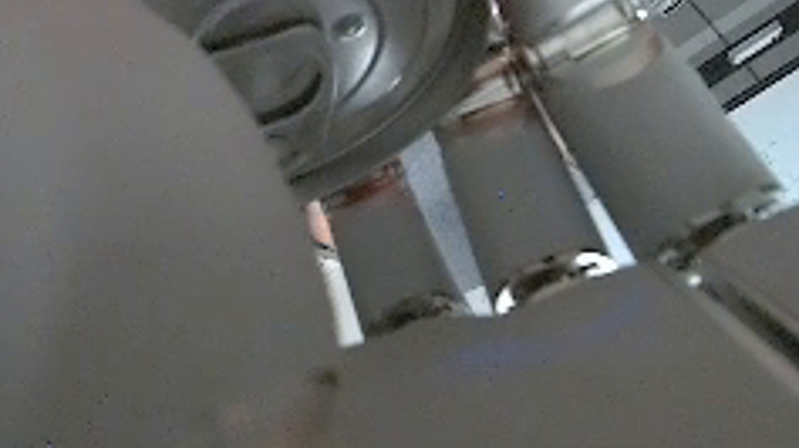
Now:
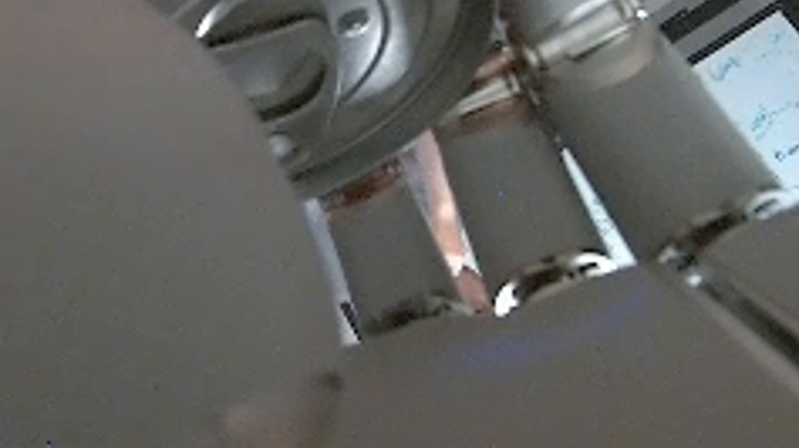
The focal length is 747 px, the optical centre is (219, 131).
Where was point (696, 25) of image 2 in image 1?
out of view
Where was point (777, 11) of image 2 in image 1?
out of view
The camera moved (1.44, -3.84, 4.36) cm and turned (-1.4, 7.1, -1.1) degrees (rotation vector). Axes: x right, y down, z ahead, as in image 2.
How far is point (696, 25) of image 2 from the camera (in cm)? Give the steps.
In image 1: out of view, so can't triangulate
Depth by eye ≈ 178.4 cm
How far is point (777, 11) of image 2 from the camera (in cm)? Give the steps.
In image 1: out of view, so can't triangulate
Depth by eye ≈ 171.4 cm
